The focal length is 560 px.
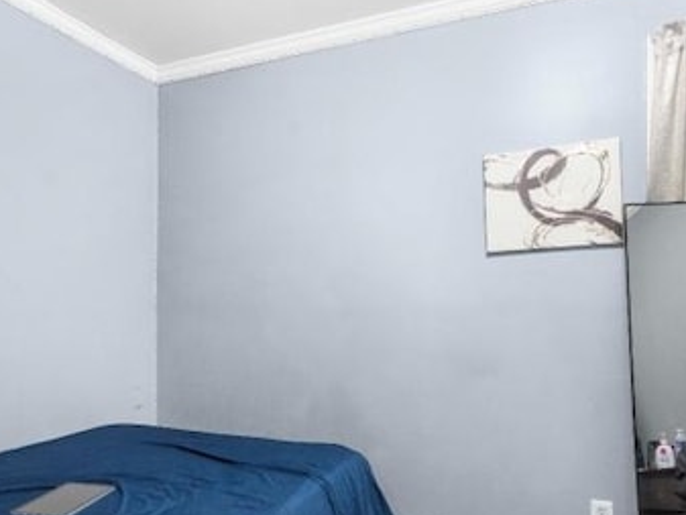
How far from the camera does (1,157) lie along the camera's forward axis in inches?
93.9

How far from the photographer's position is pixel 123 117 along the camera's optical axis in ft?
9.86

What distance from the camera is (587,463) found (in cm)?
212

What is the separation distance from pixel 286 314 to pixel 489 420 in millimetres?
1096

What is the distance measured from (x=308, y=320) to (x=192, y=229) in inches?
34.1

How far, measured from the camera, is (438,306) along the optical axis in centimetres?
244

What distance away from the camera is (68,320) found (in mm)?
2608

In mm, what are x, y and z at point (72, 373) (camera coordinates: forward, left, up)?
(2605, 1275, -557)

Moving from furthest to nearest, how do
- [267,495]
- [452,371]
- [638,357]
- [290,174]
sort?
1. [290,174]
2. [452,371]
3. [638,357]
4. [267,495]

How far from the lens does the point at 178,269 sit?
10.1 feet

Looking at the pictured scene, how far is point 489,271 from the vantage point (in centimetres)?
237

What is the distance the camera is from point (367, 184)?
104 inches

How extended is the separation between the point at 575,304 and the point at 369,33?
1554mm

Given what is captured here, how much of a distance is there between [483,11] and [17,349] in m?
2.47

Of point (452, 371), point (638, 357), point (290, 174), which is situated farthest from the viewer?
point (290, 174)

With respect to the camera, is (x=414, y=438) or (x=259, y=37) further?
(x=259, y=37)

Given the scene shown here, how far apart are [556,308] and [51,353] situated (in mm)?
2226

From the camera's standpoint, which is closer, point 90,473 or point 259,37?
point 90,473

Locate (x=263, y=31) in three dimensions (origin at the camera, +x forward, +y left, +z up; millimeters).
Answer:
(2841, 383, 1089)

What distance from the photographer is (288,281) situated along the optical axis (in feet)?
9.09

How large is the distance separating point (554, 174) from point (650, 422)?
102 cm

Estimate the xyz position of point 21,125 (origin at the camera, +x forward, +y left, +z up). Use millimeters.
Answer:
(2479, 1379, 556)

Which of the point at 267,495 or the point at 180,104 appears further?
the point at 180,104
